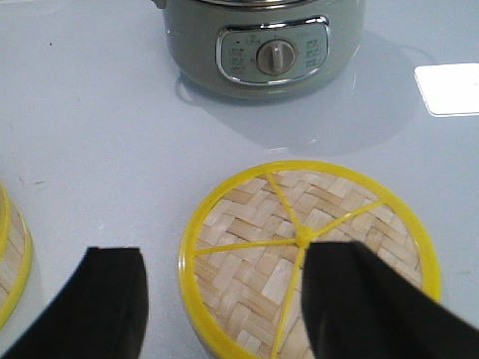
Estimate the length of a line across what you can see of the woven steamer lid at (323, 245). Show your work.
Real size ≈ 22.0 cm
Opposite edges: (203, 341), (390, 192)
Apparent size = sqrt((390 - 203)^2 + (341 - 192)^2) = 239 px
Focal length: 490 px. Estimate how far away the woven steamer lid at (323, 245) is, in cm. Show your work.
Distance from the camera = focal length * real size / apparent size = 490 * 22.0 / 239 = 45.1 cm
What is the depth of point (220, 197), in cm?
47.6
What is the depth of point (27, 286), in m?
0.451
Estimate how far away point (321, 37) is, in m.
0.512
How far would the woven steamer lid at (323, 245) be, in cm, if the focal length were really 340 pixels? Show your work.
Distance from the camera = focal length * real size / apparent size = 340 * 22.0 / 239 = 31.3 cm
